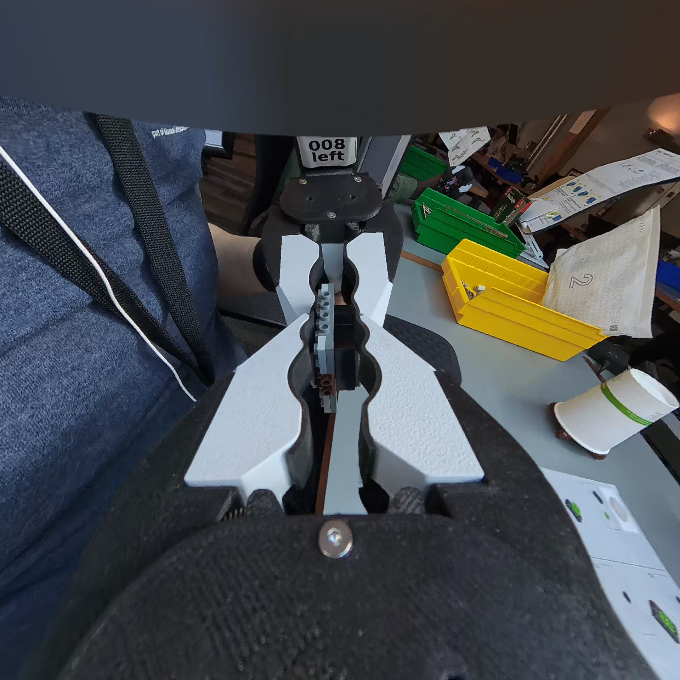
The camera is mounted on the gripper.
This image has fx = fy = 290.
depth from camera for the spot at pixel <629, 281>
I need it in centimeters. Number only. 51.7
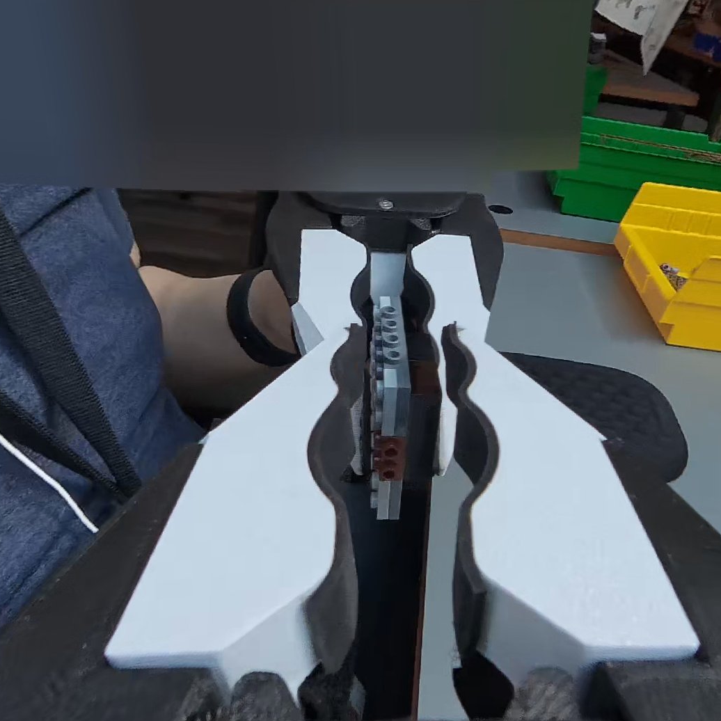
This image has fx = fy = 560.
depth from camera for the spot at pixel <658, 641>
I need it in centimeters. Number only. 6.0
